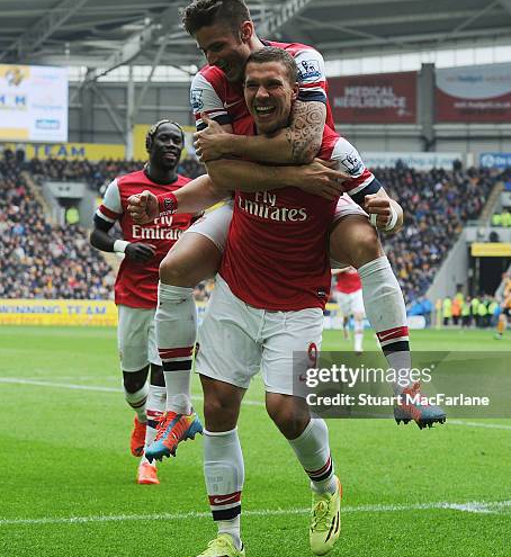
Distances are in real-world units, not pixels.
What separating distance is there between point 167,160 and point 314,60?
368 centimetres

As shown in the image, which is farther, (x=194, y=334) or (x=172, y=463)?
(x=172, y=463)

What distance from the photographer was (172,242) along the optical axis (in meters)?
9.94

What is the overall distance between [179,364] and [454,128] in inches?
2198

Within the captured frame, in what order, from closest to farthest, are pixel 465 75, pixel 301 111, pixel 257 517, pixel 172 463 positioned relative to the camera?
1. pixel 301 111
2. pixel 257 517
3. pixel 172 463
4. pixel 465 75

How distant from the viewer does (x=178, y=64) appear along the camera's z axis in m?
61.1

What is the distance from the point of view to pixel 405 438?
12233mm

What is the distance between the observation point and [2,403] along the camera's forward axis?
14989 millimetres

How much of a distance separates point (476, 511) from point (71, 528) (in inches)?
97.6

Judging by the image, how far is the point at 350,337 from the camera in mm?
36566

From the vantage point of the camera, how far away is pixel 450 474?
9.41 meters

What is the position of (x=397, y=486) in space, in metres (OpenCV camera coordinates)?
(1.00, 1.47, 8.76)

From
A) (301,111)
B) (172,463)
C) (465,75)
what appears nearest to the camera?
(301,111)

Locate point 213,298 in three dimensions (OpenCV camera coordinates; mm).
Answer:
(-218, 104, 6412)

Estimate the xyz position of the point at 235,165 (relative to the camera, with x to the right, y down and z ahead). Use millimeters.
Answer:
(-97, -555, 6133)

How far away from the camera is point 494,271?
5556 centimetres

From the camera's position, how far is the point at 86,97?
6312 cm

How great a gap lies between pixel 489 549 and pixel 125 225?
15.5 ft

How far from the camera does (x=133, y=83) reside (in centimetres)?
5768

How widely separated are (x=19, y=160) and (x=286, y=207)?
173ft

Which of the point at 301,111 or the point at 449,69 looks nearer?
the point at 301,111

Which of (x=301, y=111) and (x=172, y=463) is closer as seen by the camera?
(x=301, y=111)

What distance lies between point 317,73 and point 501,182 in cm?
5158
